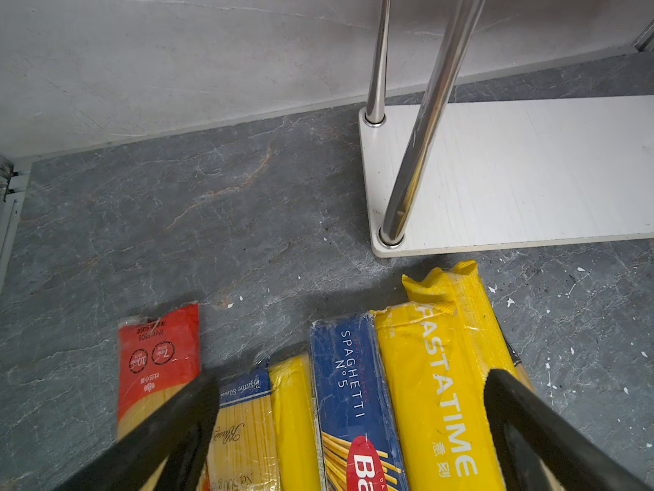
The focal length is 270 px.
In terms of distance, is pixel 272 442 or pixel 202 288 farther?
pixel 202 288

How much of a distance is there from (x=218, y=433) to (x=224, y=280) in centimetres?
15.2

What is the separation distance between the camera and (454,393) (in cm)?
23.4

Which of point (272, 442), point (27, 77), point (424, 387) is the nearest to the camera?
point (424, 387)

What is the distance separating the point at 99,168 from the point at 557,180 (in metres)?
0.628

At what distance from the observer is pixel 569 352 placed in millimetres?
299

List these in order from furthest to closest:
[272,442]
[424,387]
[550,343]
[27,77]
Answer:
[27,77]
[550,343]
[272,442]
[424,387]

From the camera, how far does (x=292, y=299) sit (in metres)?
0.345

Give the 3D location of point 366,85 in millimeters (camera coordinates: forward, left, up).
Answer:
(465, -70, 262)

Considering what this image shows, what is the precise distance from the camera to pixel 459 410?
22.8cm

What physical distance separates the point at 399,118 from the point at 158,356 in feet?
1.232

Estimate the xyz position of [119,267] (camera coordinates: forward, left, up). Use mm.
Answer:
(376, 258, -25)

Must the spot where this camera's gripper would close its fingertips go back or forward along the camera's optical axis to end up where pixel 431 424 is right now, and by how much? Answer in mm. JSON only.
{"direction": "forward", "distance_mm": 137}

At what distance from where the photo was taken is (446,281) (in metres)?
0.289

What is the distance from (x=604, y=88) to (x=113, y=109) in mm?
817

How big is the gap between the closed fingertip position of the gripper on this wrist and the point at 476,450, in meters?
0.196

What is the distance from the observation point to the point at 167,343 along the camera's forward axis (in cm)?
30.3

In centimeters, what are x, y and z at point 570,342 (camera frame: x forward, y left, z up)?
(30.3, -28.8, -10.7)

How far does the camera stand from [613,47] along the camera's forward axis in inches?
19.22

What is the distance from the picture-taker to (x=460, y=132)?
339 mm

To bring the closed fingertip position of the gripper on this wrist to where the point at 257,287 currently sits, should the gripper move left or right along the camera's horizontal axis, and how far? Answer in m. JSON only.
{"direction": "left", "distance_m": 0.092}

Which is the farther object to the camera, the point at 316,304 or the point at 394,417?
the point at 316,304

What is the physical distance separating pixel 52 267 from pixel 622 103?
792 mm

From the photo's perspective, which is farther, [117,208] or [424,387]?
[117,208]

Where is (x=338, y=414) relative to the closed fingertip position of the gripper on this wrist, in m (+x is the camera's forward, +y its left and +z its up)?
(0.147, -0.002, -0.088)

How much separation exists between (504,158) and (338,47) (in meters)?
0.283

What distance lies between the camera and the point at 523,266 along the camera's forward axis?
338 millimetres
